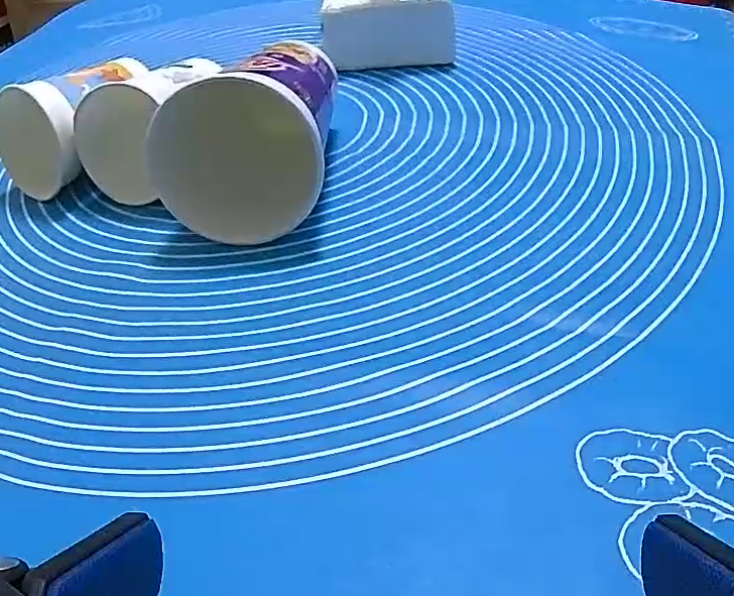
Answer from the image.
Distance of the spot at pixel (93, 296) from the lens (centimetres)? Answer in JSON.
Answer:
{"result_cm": 32.6}
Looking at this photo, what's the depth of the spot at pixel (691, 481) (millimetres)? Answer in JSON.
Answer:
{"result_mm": 224}
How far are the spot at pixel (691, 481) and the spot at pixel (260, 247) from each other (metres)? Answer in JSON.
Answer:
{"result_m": 0.213}
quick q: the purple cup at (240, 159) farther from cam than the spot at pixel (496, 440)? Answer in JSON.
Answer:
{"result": true}
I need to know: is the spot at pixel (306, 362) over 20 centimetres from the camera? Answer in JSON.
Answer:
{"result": true}
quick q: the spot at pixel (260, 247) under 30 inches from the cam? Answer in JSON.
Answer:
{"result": true}
